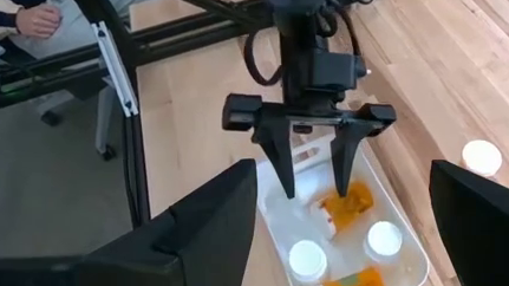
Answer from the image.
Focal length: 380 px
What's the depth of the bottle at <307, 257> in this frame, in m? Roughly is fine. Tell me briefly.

Along the camera's viewing axis, the bottle at <307, 257> is 0.40 meters out.

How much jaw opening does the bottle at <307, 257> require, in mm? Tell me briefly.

For the bottle at <307, 257>, the width is 39 millimeters.

